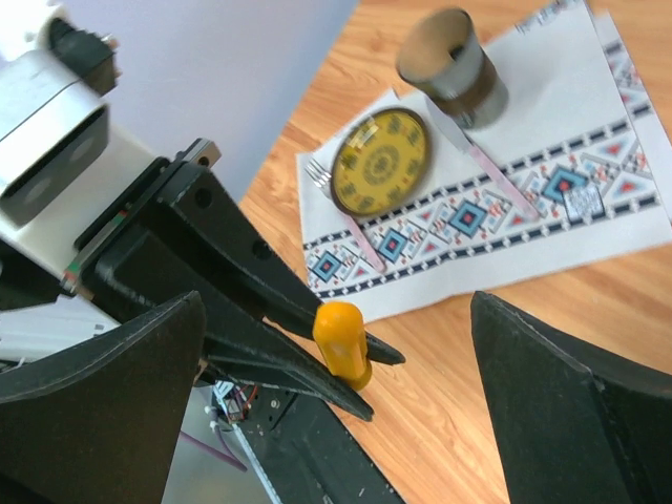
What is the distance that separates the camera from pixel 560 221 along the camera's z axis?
409 mm

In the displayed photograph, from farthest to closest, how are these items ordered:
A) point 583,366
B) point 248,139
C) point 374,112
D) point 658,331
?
point 248,139 > point 374,112 > point 658,331 > point 583,366

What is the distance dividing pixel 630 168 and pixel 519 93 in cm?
14.7

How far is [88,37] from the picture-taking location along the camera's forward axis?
0.13 metres

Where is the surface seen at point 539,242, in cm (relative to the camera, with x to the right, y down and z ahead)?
(18.8, -0.9, 41.6)

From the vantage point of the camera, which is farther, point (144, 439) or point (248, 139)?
point (248, 139)

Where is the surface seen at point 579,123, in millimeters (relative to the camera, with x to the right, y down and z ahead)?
(232, -123, 426)

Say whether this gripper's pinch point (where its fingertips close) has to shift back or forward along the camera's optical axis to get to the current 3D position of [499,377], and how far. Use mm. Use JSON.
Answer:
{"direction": "back", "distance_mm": 26}

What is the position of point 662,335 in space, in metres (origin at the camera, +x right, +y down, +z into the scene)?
(0.244, 0.063, 0.335)

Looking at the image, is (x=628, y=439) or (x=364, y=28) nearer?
(x=628, y=439)

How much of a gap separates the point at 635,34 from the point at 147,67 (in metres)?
0.61

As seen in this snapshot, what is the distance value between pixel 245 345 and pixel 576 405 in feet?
0.40

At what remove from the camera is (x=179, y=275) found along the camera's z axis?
165 mm

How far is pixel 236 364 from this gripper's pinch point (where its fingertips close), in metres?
0.08

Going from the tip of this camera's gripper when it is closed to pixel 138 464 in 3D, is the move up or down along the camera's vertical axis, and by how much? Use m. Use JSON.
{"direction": "down", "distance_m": 0.031}

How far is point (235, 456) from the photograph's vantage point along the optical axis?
58.3 cm

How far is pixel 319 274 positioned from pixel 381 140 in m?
0.19

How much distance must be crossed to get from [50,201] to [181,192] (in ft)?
0.14

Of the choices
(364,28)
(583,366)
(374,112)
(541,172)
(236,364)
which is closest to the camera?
(583,366)

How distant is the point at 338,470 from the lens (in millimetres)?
476

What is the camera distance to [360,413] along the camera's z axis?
0.19 meters

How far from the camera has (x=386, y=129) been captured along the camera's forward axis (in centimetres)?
58.1

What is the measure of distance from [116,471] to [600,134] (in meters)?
0.46

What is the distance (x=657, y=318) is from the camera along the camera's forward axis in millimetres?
339

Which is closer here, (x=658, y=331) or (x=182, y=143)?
(x=658, y=331)

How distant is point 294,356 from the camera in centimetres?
18.1

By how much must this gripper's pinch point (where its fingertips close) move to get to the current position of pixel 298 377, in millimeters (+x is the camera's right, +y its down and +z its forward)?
(-10, 34, 35)
